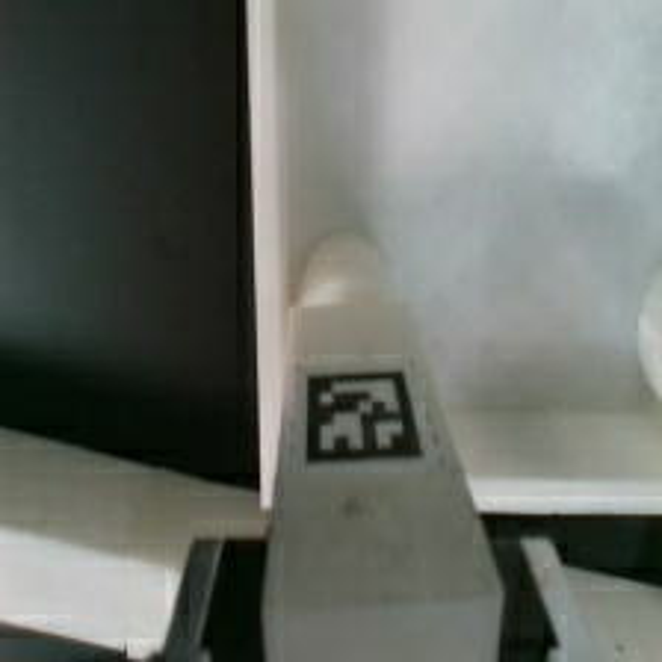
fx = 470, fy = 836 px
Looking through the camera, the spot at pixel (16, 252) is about 5.8 in away.
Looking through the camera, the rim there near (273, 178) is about 4.7 in away.
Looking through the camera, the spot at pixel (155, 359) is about 6.1 in away.
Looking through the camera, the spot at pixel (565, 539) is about 6.9 in away.
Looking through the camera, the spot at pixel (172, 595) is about 5.5 in away.
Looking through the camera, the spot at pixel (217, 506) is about 6.2 in away.
